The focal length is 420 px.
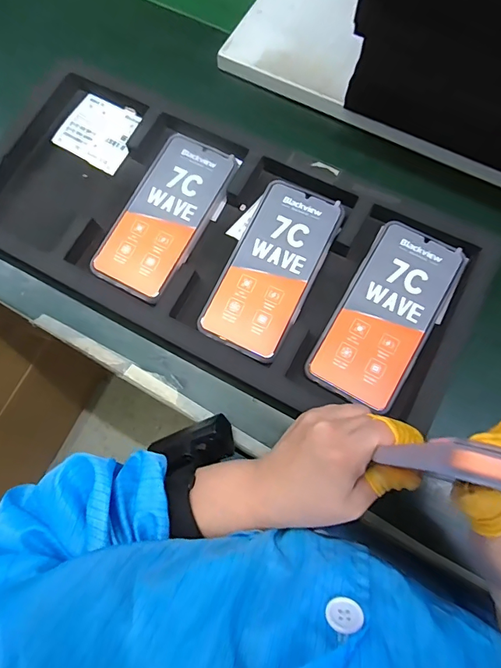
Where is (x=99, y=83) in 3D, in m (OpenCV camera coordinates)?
(-0.167, -0.275, 0.465)

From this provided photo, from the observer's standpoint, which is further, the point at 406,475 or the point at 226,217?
the point at 226,217

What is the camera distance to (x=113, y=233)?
0.405 meters

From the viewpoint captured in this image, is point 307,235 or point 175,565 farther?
point 307,235

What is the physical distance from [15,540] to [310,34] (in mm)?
546

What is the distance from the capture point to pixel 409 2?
0.327m

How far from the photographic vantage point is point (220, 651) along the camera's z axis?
0.642 ft

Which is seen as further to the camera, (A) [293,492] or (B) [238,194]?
(B) [238,194]

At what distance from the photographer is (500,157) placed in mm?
483

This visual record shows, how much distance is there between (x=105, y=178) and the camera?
17.15 inches

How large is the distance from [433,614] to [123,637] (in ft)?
0.558

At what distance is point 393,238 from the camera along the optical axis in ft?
1.272

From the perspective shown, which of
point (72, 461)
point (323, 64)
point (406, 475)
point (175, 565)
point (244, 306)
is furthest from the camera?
point (323, 64)

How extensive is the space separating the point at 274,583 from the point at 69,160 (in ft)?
1.423

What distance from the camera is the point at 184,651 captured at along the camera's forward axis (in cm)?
19.3

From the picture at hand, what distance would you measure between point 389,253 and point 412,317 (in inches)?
2.46

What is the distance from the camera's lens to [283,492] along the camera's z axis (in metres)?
0.279

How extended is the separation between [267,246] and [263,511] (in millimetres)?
228

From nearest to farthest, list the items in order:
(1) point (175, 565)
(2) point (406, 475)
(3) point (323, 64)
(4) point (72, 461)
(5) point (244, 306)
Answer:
1. (1) point (175, 565)
2. (2) point (406, 475)
3. (4) point (72, 461)
4. (5) point (244, 306)
5. (3) point (323, 64)

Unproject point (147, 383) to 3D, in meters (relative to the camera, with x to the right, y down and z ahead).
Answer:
(-0.095, 0.046, 0.387)

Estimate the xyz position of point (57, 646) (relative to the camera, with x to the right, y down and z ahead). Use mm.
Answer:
(-79, 127, 168)

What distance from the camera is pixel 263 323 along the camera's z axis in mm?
375

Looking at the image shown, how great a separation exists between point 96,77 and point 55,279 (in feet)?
0.811
